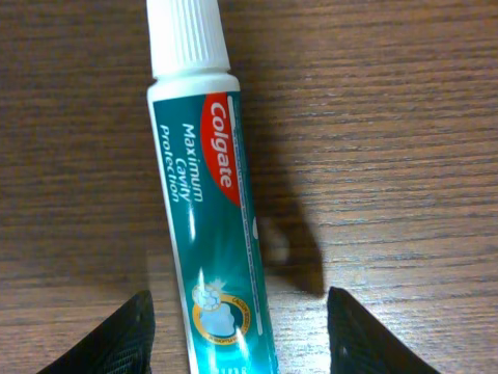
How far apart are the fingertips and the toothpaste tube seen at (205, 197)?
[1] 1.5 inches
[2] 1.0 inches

[1] 1.5 inches

